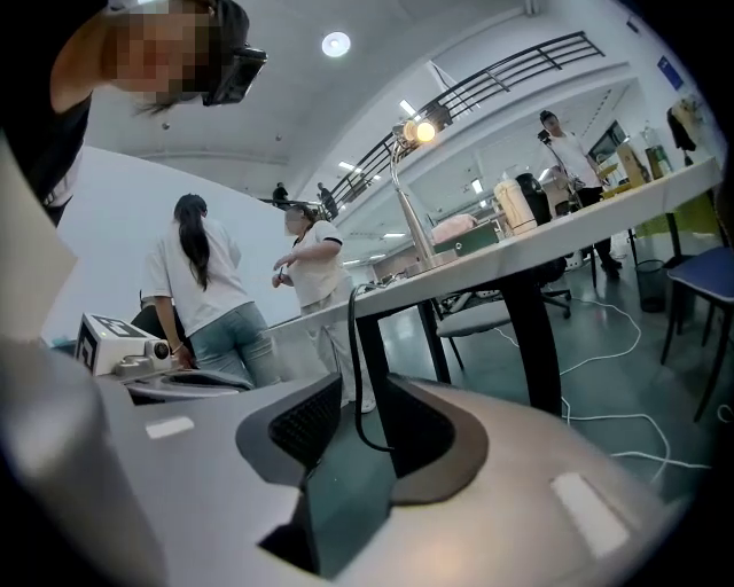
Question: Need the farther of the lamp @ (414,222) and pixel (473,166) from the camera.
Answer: pixel (473,166)

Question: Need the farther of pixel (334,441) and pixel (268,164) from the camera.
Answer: pixel (268,164)

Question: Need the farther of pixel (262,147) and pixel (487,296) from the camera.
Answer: pixel (262,147)

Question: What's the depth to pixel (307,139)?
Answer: around 13.0 feet

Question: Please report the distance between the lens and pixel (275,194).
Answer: around 13.2 feet

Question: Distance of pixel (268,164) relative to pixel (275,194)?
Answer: around 5.5 feet

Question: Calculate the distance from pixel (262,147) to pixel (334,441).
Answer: around 21.2 feet

